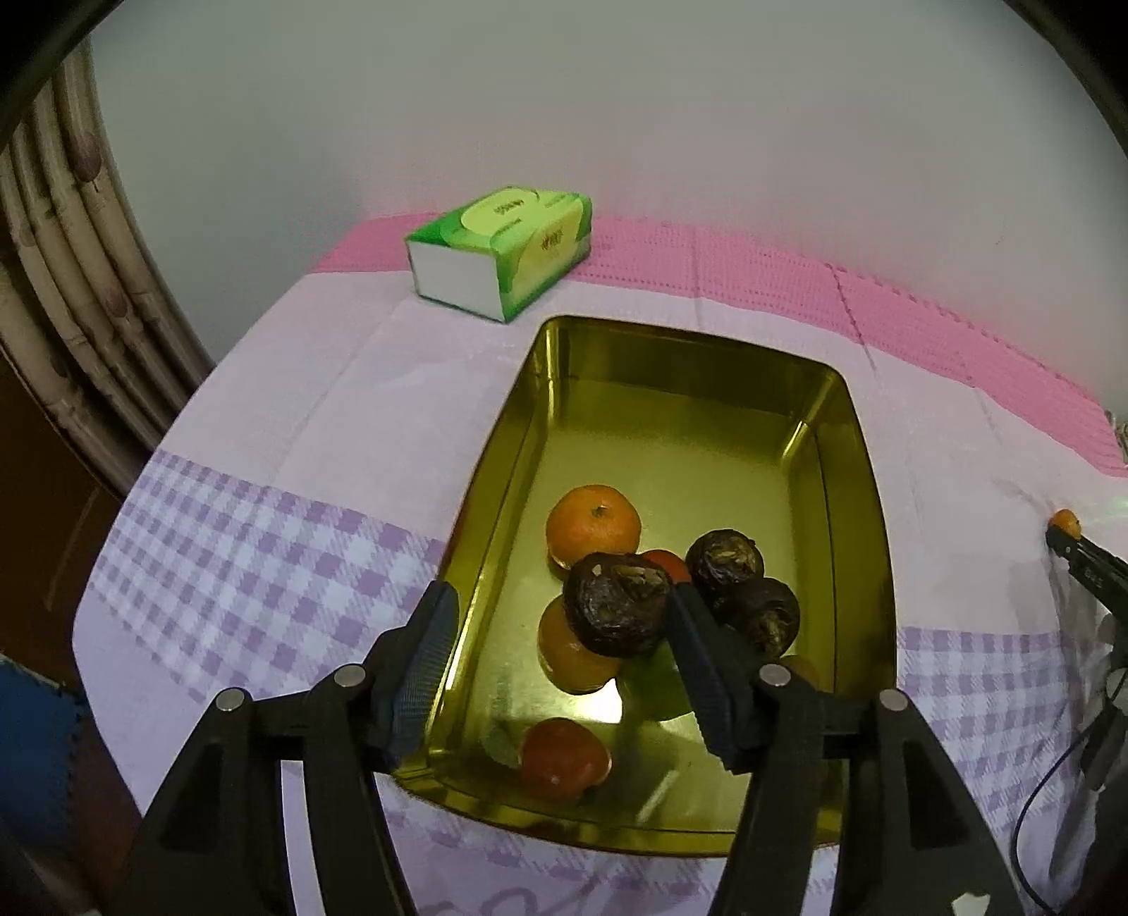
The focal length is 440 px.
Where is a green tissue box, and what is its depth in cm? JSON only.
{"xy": [505, 247], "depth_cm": 26.3}
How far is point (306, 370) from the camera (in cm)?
28.7
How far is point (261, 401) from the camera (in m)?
0.27
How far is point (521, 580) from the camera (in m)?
0.20
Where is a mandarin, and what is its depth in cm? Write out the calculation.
Location: (594, 525)
Edge pixels: (545, 536), (636, 511)
Size in the image = sqrt((636 - 545)**2 + (536 - 511)**2) = 94 px
Physical size ~ 4.0 cm
Distance from the camera = focal length * physical size / size in the image = 440 * 4.0 / 94 = 18.7 cm
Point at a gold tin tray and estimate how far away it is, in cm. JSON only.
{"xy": [871, 536], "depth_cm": 15.6}
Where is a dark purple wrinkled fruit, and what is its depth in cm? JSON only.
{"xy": [621, 614], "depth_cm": 13.3}
